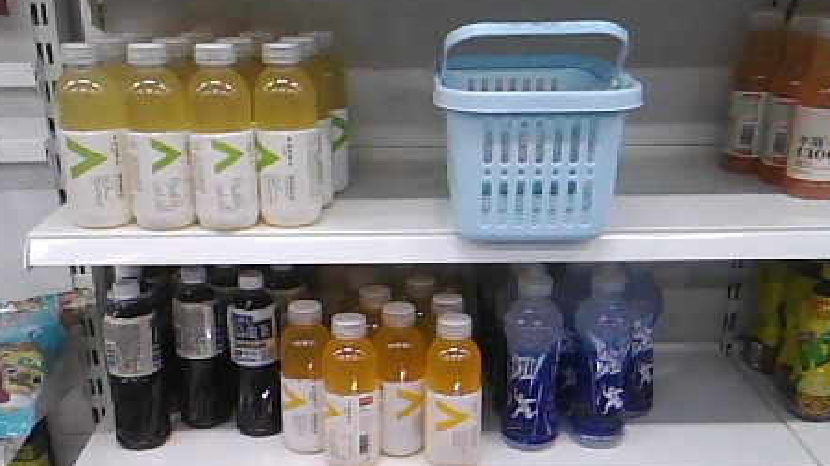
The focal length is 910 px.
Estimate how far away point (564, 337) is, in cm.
110.0
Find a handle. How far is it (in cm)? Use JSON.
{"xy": [577, 24], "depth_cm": 83.1}
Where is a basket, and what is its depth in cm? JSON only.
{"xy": [533, 121], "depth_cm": 84.6}
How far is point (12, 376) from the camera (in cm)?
107.8
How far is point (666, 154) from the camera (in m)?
1.257
